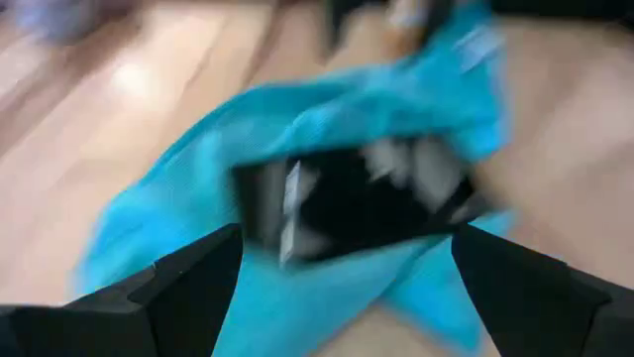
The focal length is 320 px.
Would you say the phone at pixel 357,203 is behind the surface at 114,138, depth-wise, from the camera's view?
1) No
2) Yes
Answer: 1)
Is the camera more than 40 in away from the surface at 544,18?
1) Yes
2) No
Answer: 2)
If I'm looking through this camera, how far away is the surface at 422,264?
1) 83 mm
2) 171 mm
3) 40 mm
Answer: 2)
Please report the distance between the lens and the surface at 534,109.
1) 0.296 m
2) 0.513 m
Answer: 1)
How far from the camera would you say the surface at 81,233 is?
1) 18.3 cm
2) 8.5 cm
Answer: 1)
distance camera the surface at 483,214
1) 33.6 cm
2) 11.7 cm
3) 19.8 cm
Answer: 3)
